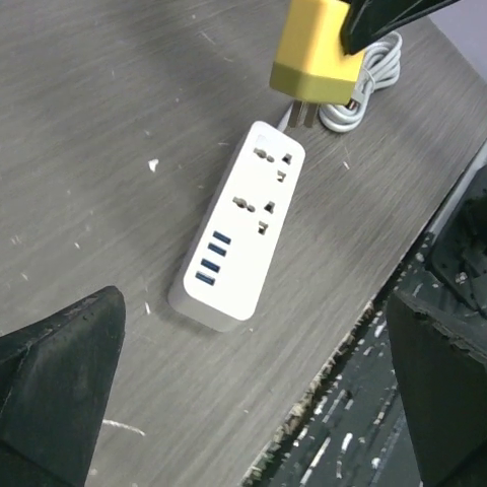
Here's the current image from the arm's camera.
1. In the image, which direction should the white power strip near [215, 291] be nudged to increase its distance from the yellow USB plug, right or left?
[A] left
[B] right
A
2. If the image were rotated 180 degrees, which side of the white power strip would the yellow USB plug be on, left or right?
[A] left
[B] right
A
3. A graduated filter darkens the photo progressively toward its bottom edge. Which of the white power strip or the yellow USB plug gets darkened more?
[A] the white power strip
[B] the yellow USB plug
A
